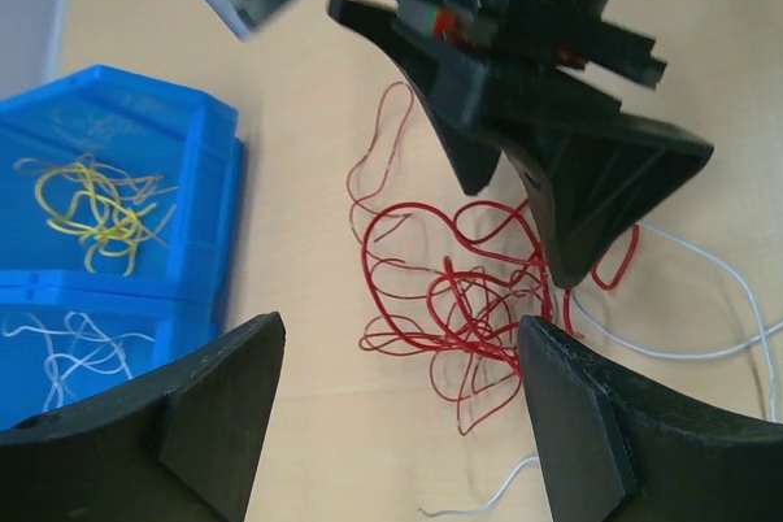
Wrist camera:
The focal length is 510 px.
Prompt: From the wrist camera, does the blue bin at (143,125) show up left or right of the gripper?
1. right
2. left
Response: 2. left

Prompt: Give the along-axis distance from the fingertip plane to the blue bin at (143,125).
1. 2.4 in
2. 10.3 in
3. 5.0 in
Response: 2. 10.3 in

